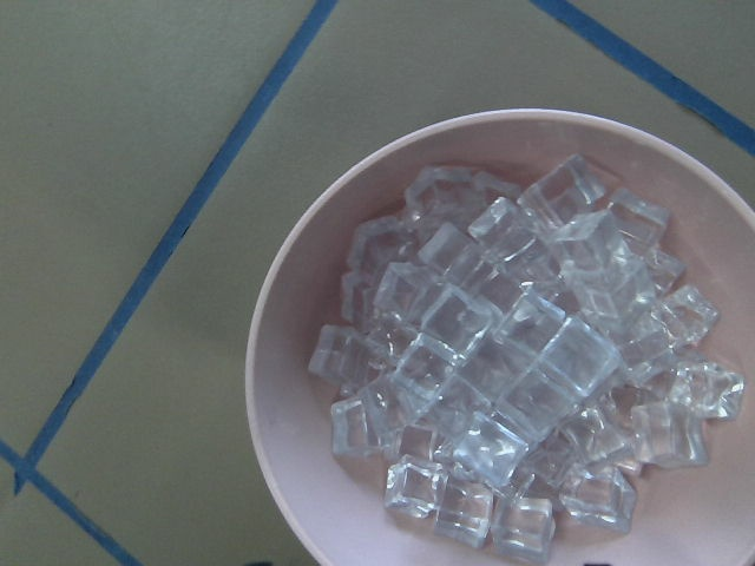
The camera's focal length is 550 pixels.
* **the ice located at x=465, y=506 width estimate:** 24mm.
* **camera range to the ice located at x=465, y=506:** 254mm.
